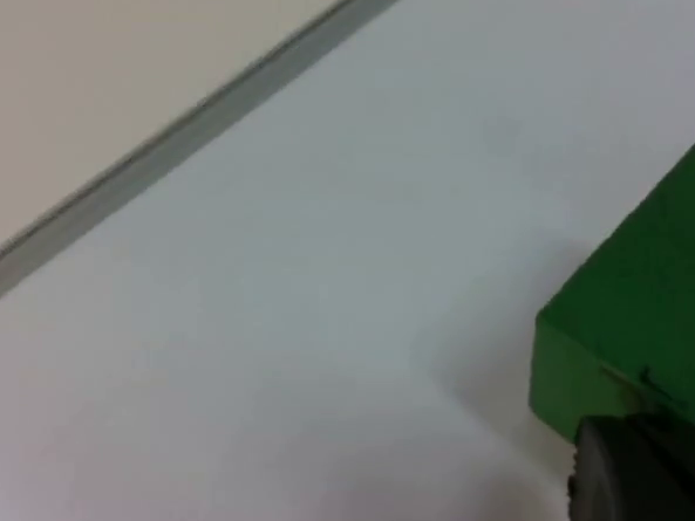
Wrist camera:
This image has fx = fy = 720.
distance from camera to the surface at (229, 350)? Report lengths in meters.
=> 0.200
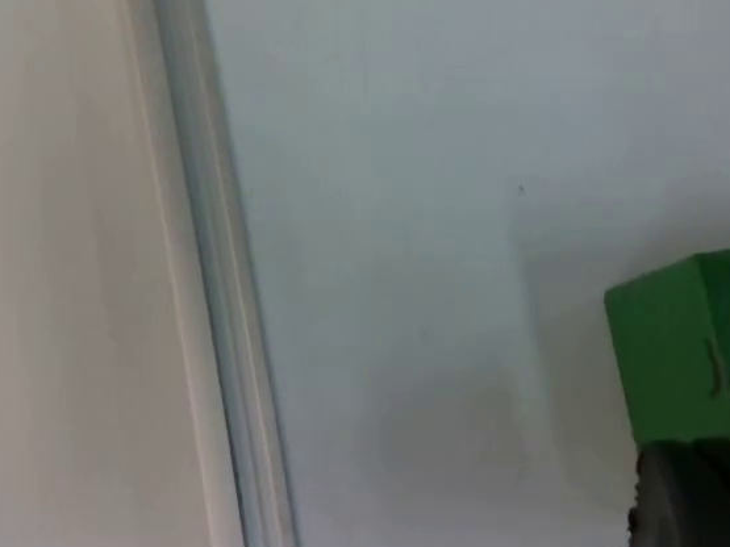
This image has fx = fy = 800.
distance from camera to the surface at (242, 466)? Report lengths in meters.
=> 0.173
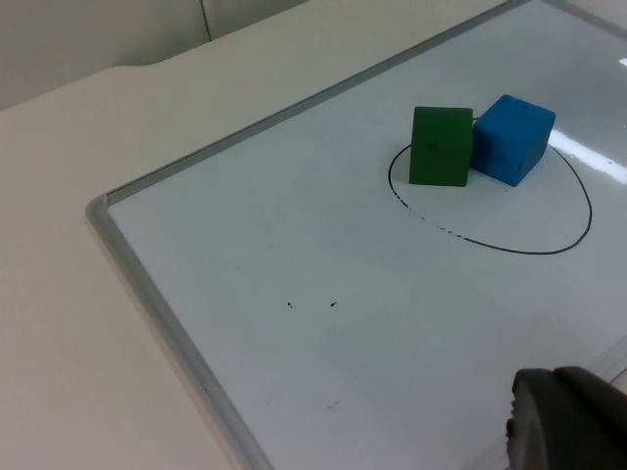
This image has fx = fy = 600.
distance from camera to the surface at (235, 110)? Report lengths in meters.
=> 0.631
